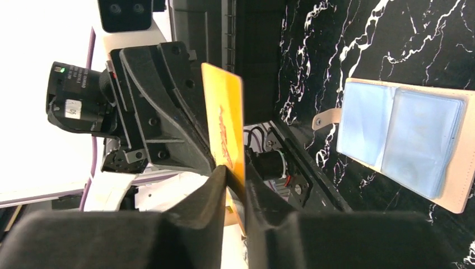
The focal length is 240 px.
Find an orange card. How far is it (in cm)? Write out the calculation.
Position in the image: (224, 123)
Endpoints: (221, 68), (232, 173)
Size in the image = sqrt((232 - 221)^2 + (173 - 68)^2) = 106 px
Real size ≈ 5.2 cm
Distance = focal length * real size / size in the image = 240 * 5.2 / 106 = 11.8 cm
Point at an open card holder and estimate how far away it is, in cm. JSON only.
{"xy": [455, 203], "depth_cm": 20.8}
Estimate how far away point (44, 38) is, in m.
0.534
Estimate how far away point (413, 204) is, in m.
0.250
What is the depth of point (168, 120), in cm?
19.1
